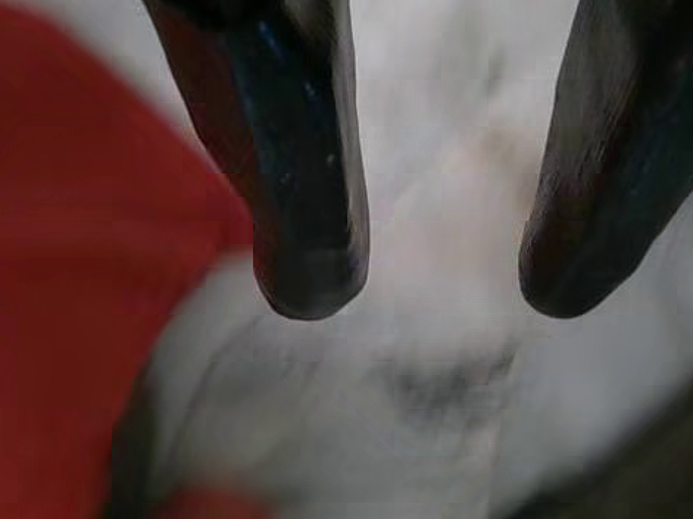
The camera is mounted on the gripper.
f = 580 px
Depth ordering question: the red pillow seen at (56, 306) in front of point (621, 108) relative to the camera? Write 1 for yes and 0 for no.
0
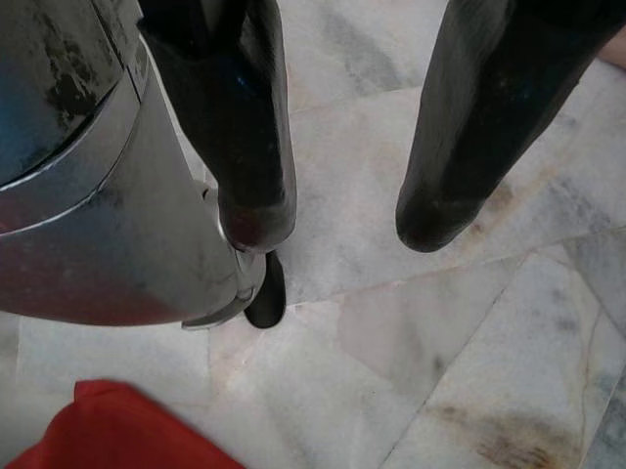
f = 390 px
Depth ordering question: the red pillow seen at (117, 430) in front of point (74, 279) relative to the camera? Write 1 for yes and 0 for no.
0
